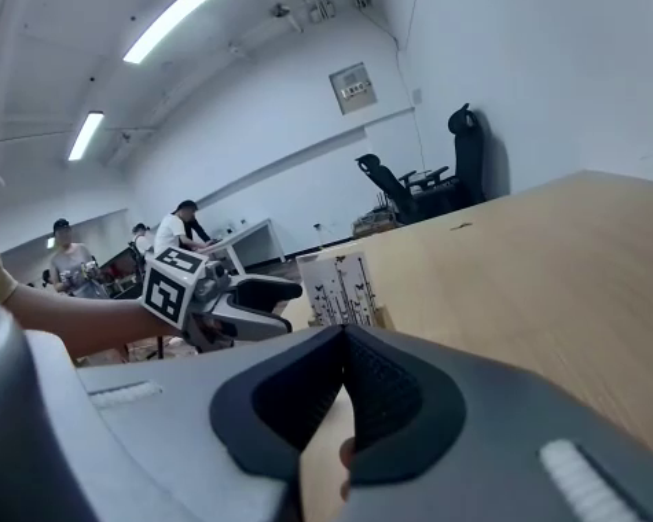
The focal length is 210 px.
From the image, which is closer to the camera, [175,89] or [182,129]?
[175,89]

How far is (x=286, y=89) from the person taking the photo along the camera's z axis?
2087 millimetres

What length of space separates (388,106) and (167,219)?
10.232ft

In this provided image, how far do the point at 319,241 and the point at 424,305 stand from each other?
2795mm

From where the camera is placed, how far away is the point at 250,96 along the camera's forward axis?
87.01 inches

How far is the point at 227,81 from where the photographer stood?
215.0 centimetres

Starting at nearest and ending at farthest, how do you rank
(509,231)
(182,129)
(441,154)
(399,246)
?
(509,231) < (399,246) < (441,154) < (182,129)

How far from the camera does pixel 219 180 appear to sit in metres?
2.92

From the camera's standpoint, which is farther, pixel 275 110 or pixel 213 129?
pixel 213 129

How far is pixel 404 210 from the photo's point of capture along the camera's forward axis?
5.765 ft

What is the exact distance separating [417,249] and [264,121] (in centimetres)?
281.5

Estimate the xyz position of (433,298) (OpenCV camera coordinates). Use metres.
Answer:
(0.163, 0.063, 0.299)

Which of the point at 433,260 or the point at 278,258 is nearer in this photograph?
the point at 433,260

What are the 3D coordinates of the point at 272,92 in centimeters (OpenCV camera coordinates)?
(-74.9, -213.4, 213.4)

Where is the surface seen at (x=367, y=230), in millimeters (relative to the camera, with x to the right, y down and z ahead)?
(495, -368, 2451)

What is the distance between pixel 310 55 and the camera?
1813 millimetres

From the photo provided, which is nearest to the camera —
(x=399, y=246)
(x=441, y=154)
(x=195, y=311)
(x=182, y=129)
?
(x=195, y=311)

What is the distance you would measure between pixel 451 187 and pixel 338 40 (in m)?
2.39

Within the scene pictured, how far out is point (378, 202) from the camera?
8.410 feet

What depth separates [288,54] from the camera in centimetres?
184.5

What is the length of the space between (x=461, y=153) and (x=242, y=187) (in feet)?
9.49

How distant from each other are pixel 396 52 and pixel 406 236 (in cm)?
256.9

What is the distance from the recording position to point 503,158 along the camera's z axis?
831 millimetres
